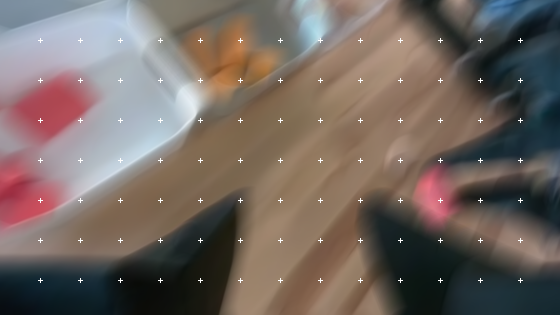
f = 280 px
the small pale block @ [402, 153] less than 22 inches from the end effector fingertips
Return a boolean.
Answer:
true
